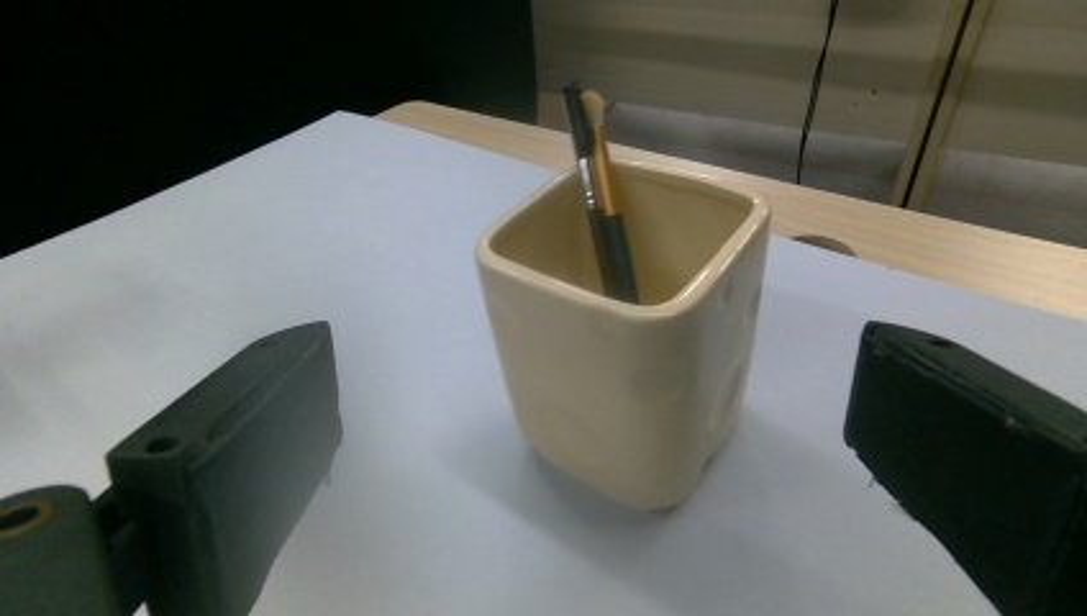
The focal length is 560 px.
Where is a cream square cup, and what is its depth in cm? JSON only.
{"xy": [624, 373], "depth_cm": 16.7}
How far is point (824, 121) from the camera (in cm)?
131.1
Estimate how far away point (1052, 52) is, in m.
1.009
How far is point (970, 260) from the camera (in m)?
0.339
